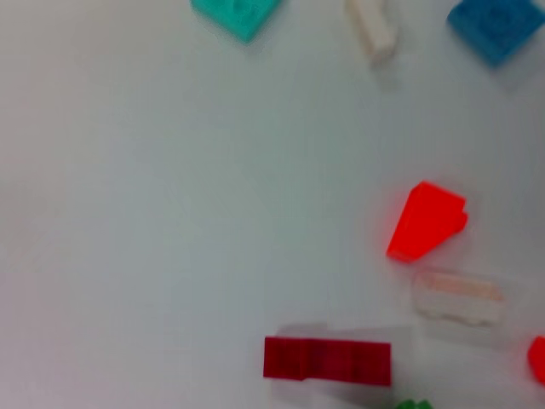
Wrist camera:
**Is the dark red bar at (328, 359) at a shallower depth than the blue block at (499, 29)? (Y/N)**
Y.

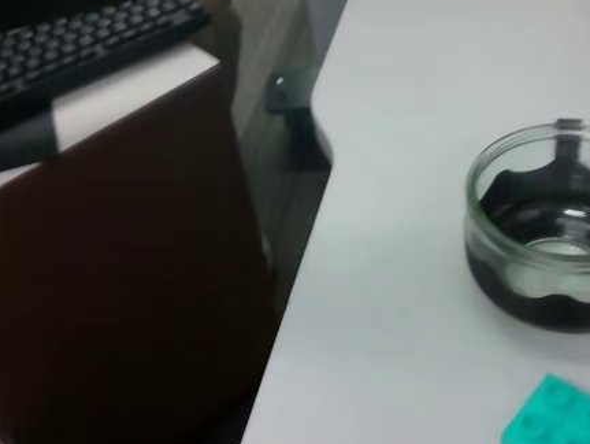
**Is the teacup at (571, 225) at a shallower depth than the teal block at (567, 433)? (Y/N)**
N.

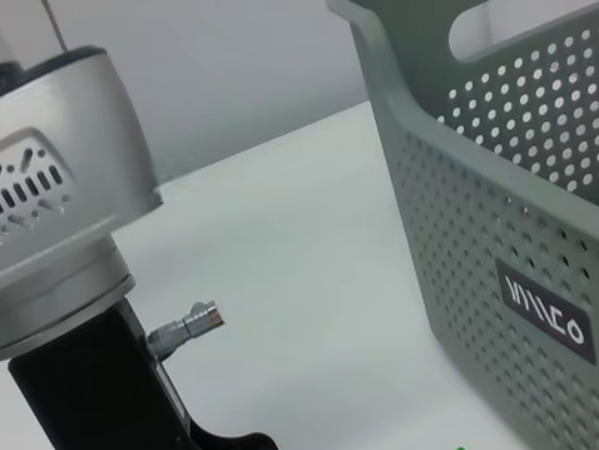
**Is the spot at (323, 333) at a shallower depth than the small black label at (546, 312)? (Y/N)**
N.

